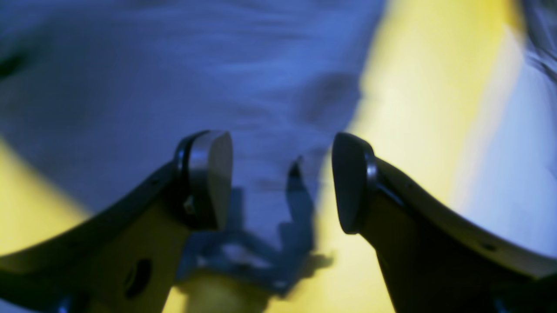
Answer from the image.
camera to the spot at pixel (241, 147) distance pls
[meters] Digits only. 0.189
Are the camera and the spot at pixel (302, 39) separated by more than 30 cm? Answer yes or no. No.
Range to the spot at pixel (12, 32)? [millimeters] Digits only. 130
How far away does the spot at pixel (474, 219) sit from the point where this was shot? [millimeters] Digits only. 341
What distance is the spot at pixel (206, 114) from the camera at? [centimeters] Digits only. 17.7
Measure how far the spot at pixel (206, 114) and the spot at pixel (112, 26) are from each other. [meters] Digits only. 0.079
